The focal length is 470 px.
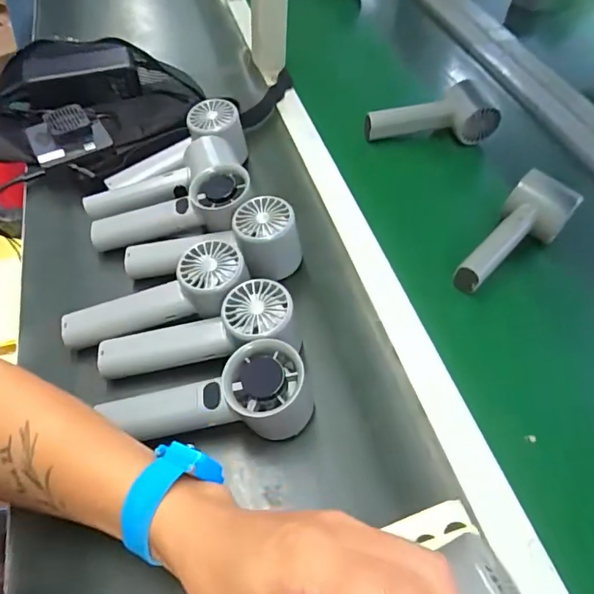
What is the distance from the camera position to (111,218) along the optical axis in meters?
0.450

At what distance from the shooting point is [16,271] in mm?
874

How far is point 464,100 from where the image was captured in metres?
0.542

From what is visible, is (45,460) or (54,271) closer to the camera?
(45,460)

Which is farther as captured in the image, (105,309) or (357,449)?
(105,309)

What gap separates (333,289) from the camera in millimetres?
435

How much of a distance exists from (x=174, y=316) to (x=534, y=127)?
566mm

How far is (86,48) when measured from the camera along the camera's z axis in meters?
0.562

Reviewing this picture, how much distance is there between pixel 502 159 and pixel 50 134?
22.96 inches

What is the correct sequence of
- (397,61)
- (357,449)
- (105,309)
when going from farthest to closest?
(397,61) > (105,309) > (357,449)

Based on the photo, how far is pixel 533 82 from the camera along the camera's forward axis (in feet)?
2.192

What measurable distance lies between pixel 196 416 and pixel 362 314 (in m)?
0.168

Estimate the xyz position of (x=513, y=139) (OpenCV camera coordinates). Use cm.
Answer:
(30.8, -22.4, 66.3)

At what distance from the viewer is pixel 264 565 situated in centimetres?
18.2

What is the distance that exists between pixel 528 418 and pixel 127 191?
0.719 m

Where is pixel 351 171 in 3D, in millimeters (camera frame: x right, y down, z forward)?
(89, -204, 762)

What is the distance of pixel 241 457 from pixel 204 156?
29.6 centimetres

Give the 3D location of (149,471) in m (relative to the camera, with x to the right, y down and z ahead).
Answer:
(-0.077, 0.091, 0.243)

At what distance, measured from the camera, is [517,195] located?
0.462 meters

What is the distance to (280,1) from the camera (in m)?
0.577

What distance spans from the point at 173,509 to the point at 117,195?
336 mm

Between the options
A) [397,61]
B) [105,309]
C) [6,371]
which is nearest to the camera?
[6,371]

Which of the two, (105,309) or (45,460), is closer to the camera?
(45,460)
